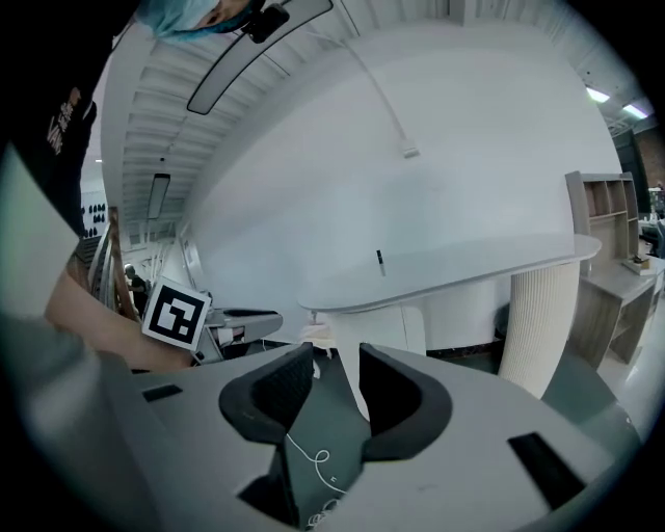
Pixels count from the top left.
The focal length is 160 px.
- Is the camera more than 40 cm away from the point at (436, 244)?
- Yep
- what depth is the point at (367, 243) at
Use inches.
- 36 in
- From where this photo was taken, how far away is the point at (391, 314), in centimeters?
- 45 cm
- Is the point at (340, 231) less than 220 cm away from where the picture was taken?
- Yep
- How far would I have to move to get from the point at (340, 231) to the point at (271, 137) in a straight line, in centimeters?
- 103 cm
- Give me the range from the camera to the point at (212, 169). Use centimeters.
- 153 cm
